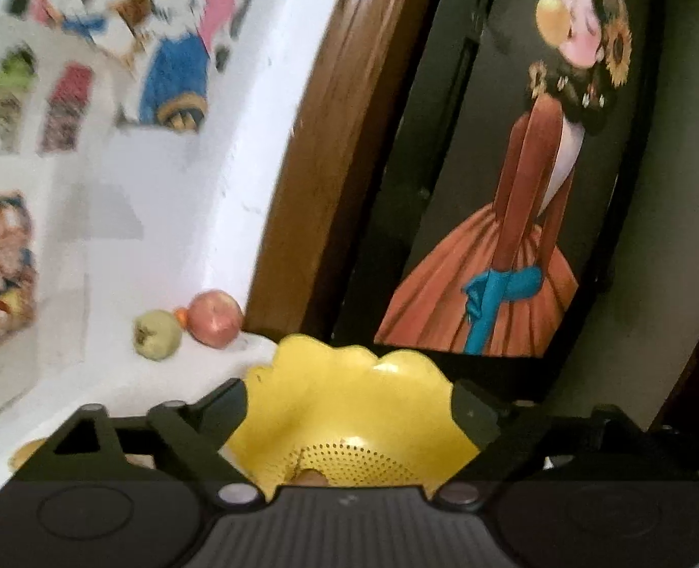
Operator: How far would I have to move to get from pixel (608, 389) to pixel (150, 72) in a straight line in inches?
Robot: Roughly 54.2 inches.
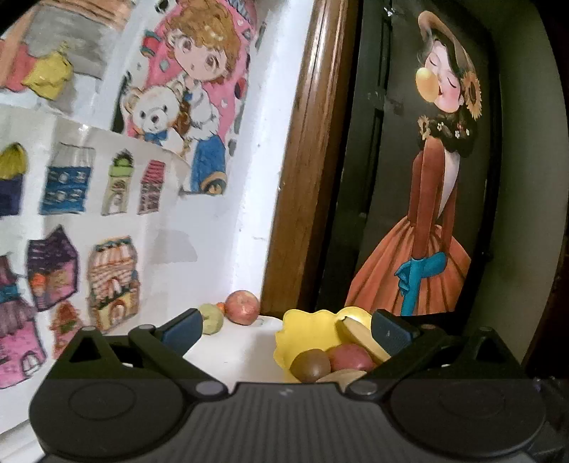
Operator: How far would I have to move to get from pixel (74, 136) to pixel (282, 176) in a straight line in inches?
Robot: Roughly 15.2 inches.
